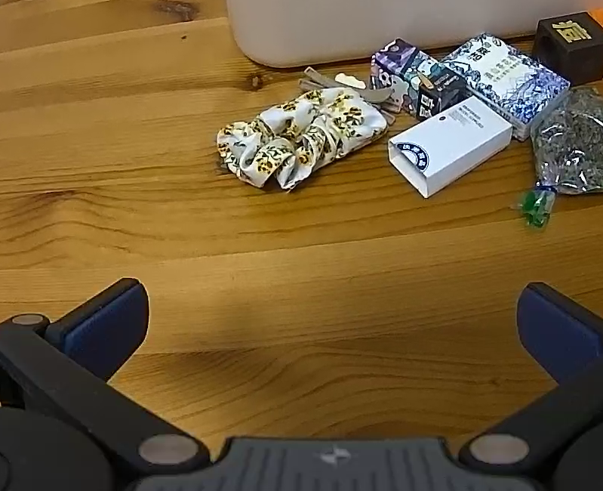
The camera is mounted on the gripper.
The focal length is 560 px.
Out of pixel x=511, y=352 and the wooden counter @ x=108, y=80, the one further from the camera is the wooden counter @ x=108, y=80.
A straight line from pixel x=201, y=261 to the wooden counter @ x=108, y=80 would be 0.157m long.
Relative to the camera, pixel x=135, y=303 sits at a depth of 0.139m.
